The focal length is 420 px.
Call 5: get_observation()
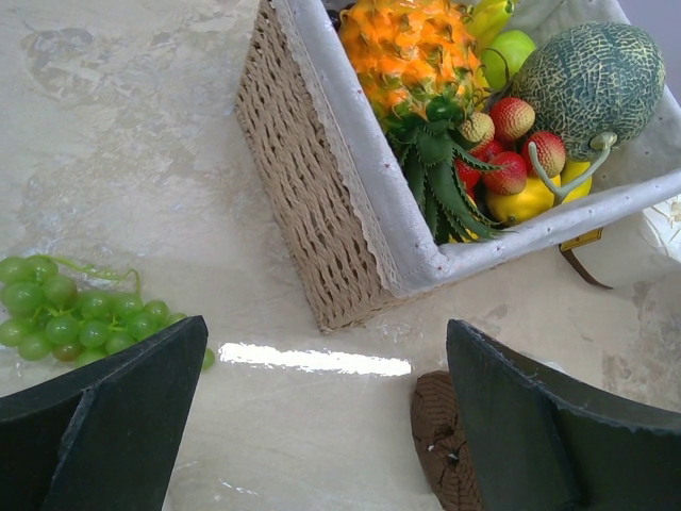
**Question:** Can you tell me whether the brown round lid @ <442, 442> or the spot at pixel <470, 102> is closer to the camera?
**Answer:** spot at pixel <470, 102>

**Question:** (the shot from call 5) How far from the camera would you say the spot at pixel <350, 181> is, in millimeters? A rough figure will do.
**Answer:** 257

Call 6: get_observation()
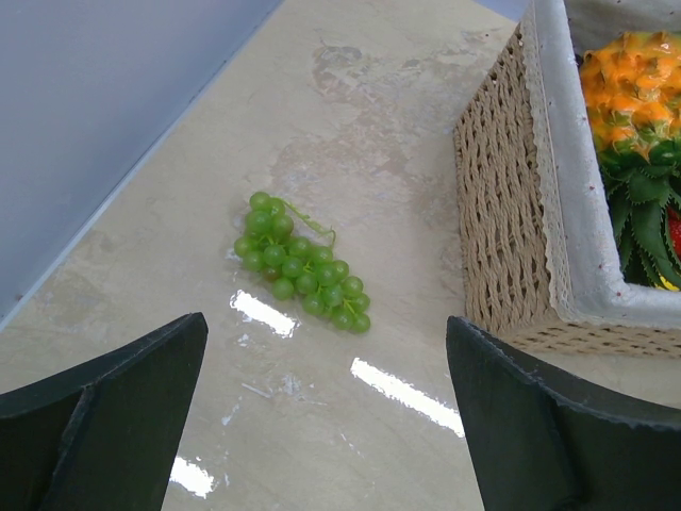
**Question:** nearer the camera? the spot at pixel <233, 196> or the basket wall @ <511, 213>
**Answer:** basket wall @ <511, 213>

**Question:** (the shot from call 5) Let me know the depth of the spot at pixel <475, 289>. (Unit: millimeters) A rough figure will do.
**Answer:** 455

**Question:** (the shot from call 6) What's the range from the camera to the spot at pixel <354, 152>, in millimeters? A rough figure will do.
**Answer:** 434

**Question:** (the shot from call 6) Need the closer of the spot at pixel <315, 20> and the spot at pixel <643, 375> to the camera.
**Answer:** spot at pixel <643, 375>

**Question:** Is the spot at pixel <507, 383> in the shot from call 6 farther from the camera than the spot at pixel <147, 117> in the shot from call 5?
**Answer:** nope

